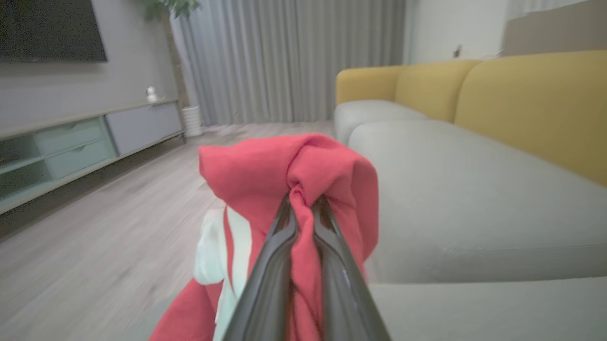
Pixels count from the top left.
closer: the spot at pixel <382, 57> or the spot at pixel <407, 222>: spot at pixel <407, 222>
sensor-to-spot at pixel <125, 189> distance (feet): 5.1
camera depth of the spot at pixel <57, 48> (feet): 4.9
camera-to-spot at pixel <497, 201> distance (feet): 1.6
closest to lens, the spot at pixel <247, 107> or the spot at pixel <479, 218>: spot at pixel <479, 218>
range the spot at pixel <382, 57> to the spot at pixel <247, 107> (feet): 6.7
